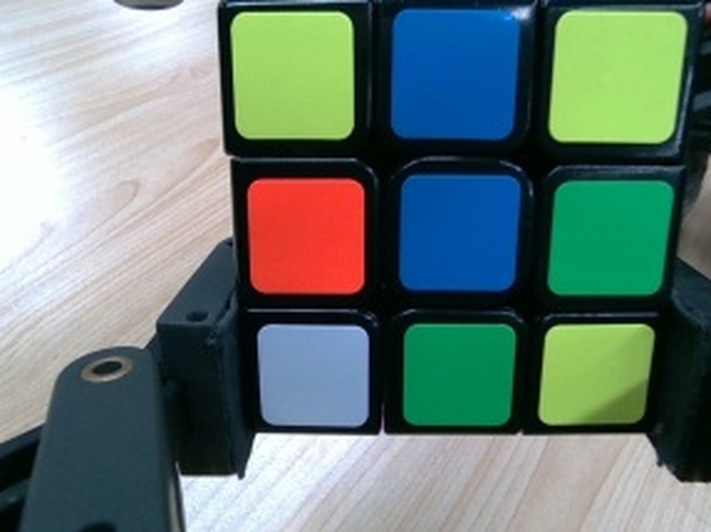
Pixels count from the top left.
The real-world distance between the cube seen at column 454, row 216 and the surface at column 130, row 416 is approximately 48 millimeters.
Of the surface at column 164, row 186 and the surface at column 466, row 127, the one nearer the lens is the surface at column 466, row 127.
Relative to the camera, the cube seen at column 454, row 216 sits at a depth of 74 millimeters.
